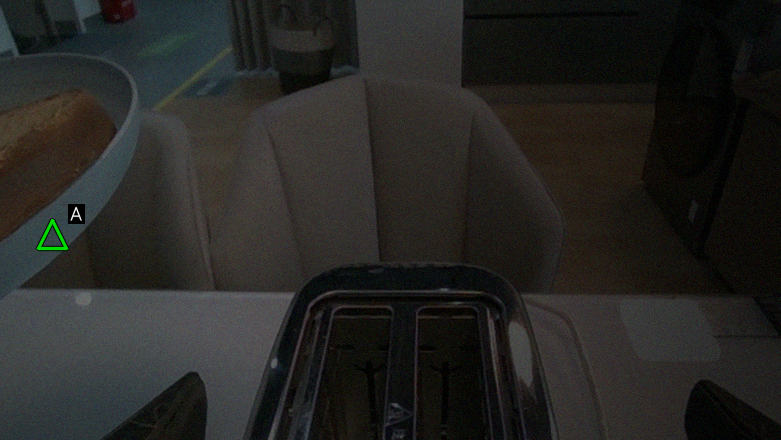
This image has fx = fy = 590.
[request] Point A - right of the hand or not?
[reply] No.
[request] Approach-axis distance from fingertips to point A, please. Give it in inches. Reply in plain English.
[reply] Around 3.4 inches forward.
